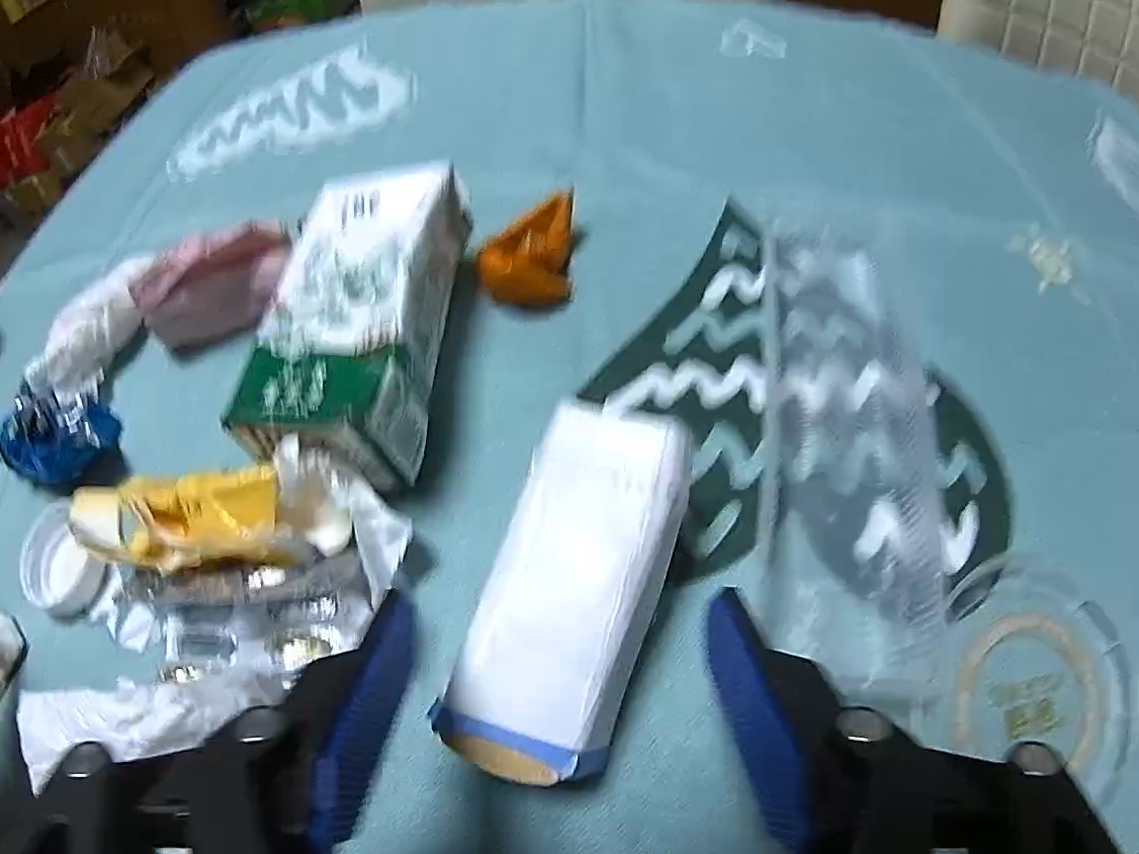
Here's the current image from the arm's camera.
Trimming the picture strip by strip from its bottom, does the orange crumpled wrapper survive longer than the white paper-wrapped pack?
yes
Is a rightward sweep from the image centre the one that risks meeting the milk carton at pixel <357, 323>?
no
